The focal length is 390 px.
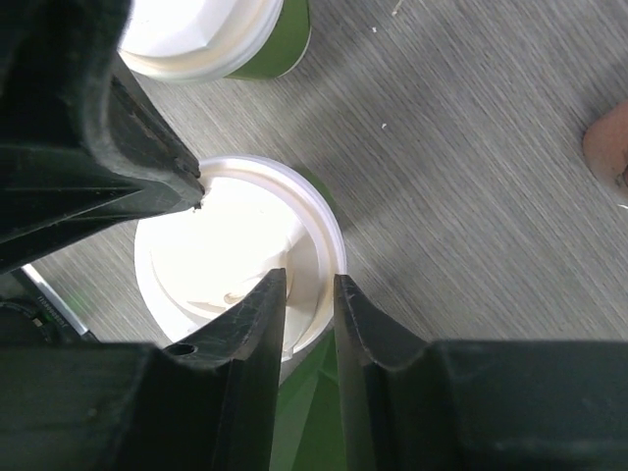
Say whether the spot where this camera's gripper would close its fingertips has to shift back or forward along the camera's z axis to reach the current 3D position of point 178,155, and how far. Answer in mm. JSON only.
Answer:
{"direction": "back", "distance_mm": 35}

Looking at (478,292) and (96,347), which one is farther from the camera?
(478,292)

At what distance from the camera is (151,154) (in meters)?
0.089

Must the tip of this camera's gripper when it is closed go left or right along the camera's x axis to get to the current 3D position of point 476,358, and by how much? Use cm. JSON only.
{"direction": "right", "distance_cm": 1.7}

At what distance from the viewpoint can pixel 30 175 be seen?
0.077 metres

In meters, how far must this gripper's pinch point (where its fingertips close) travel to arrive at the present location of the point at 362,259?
0.118

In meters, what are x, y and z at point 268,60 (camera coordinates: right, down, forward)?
(-0.022, -0.083, 0.181)

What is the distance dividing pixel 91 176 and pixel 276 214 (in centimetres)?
6.4

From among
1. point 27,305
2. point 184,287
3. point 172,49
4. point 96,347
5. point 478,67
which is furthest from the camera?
point 27,305

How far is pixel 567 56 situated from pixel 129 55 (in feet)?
0.735

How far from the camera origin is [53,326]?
31.5cm

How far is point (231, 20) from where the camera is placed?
12.6 cm

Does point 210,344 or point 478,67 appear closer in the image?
point 210,344

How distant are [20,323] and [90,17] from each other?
0.356 metres

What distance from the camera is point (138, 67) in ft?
0.465

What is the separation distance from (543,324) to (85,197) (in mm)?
268

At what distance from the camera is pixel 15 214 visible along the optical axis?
8.4 centimetres

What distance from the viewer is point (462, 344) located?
0.034 metres

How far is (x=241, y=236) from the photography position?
0.484 ft

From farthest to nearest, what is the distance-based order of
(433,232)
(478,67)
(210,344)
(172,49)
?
(433,232), (478,67), (172,49), (210,344)

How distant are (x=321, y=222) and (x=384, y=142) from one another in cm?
12.0

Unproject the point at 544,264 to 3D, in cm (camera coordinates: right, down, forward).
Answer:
(14.5, 1.9, 24.2)

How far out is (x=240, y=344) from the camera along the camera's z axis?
7.7cm

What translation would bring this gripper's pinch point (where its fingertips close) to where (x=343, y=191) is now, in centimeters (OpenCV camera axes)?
(2.1, -4.6, 10.4)

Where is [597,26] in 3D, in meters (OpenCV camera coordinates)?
(0.153, -0.113, 0.206)

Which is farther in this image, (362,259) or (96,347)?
(362,259)

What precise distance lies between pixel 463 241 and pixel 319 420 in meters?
0.140
